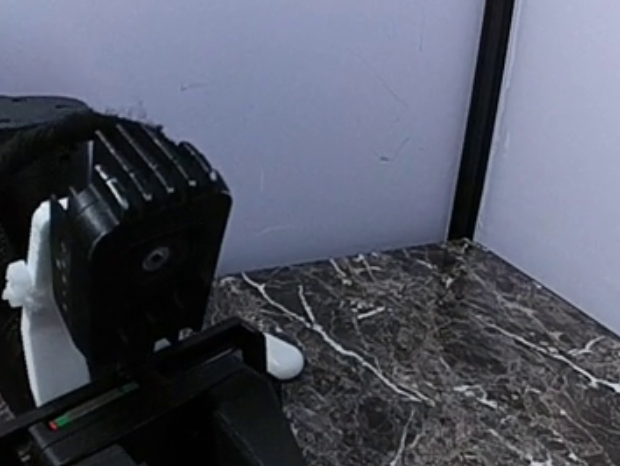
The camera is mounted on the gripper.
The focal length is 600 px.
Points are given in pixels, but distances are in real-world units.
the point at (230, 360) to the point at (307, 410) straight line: 13.0 inches
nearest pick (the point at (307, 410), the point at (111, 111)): The point at (307, 410)
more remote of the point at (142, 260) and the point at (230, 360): The point at (230, 360)
